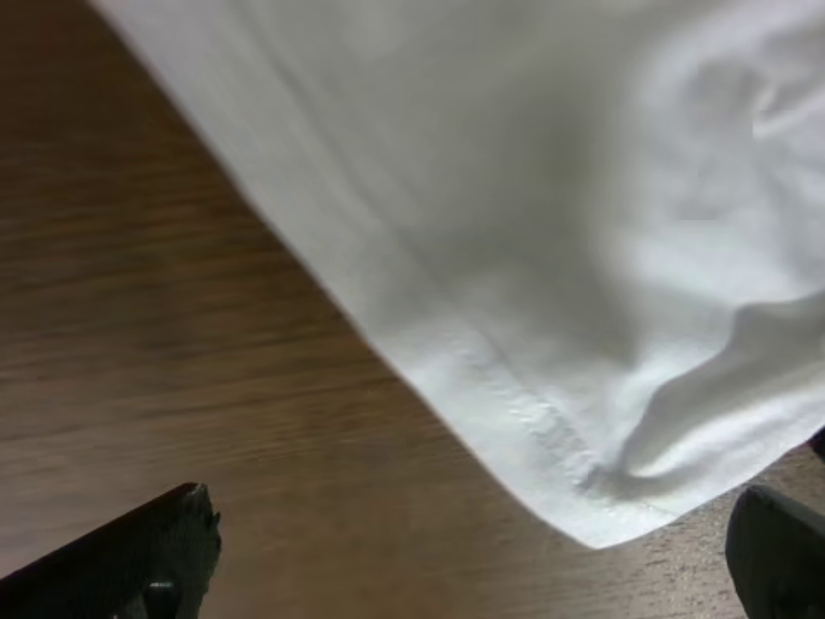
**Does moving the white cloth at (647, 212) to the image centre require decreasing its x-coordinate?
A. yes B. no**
A

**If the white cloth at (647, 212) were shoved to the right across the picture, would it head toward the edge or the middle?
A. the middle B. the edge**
B

